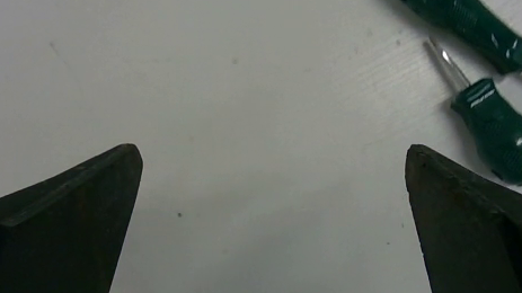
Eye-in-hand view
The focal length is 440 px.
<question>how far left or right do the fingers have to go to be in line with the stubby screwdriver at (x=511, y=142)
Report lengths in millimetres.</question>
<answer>right: 122 mm</answer>
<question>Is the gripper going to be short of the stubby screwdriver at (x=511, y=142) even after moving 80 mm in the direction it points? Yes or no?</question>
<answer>no</answer>
